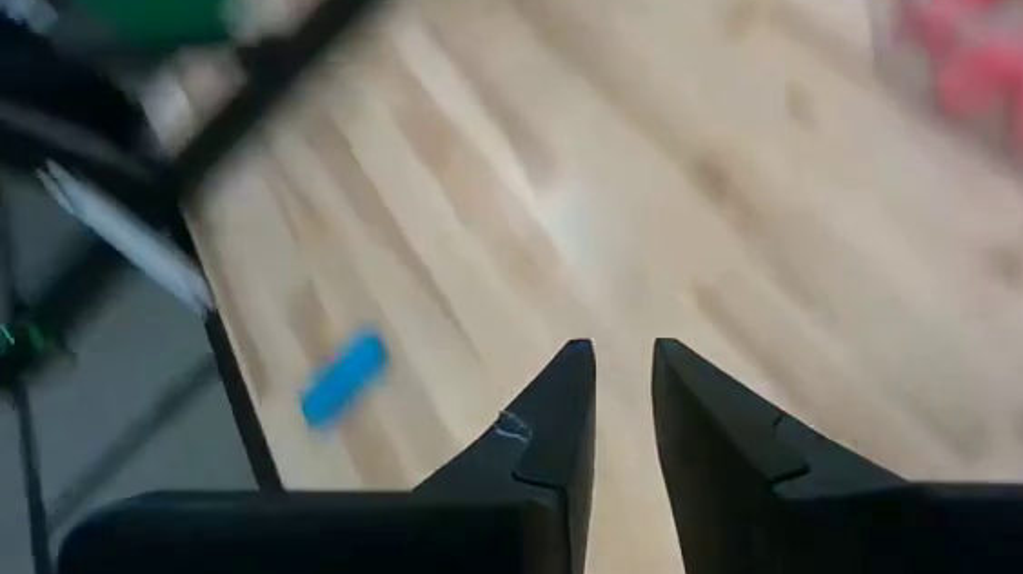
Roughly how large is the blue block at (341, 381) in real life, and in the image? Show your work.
True size ≈ 8.1 cm
Opposite edges: (305, 418), (382, 341)
Size in the image = √((382 - 305)² + (418 - 341)²) = 109 px
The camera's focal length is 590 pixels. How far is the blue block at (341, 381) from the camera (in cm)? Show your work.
Depth = focal length · true size / size in the image = 590 · 8.1 / 109 = 43.8 cm
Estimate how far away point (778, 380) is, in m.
0.320
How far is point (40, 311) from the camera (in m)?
0.603
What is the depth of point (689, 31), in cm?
40.6
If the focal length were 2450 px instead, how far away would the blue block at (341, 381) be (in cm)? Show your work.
Depth = focal length · true size / size in the image = 2450 · 8.1 / 109 = 182.1 cm
